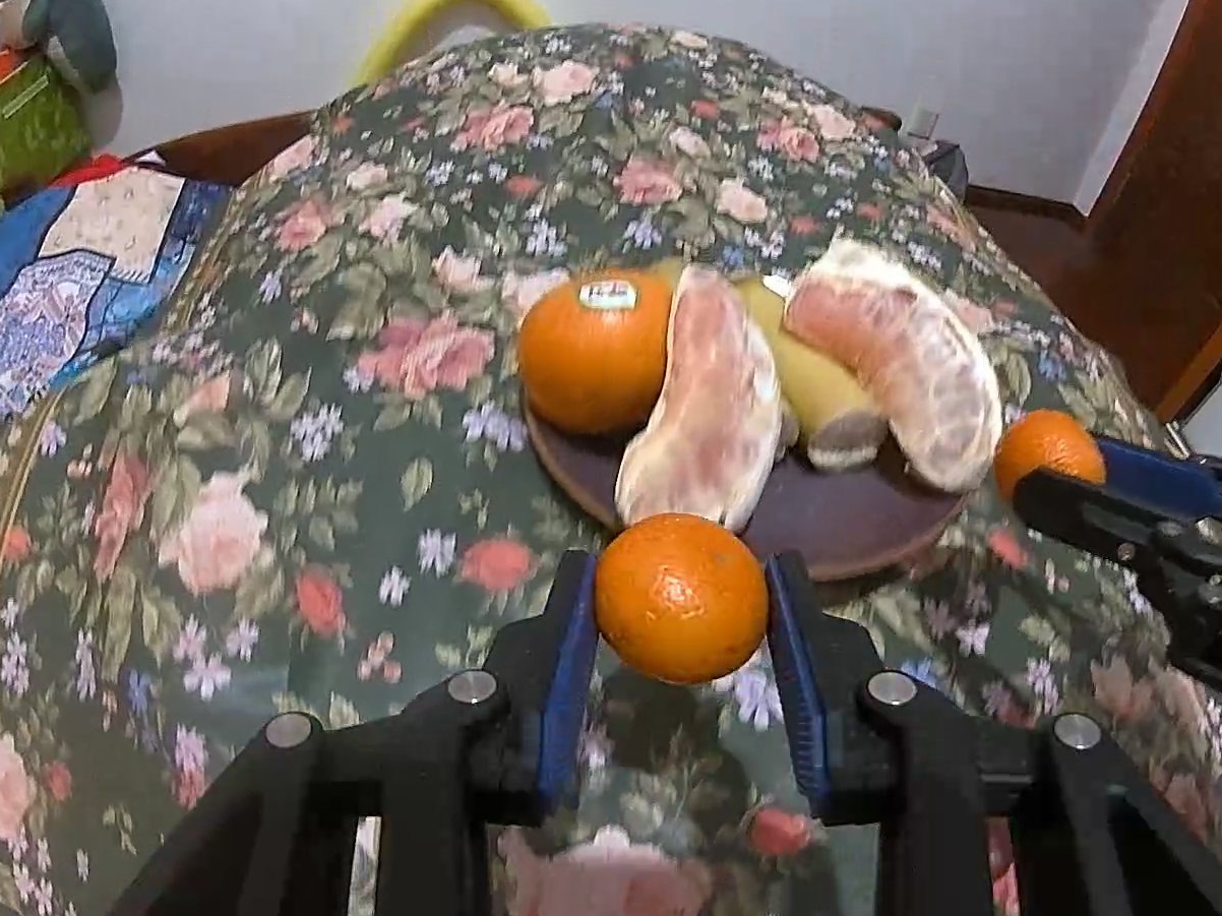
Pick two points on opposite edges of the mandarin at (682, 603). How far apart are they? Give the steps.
True size: about 3.1 cm
Edge pixels: (682, 514), (682, 683)
Apparent size = 683 - 514 = 169 px
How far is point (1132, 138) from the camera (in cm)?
162.6
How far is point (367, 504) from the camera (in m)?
0.20
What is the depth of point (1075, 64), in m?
1.49
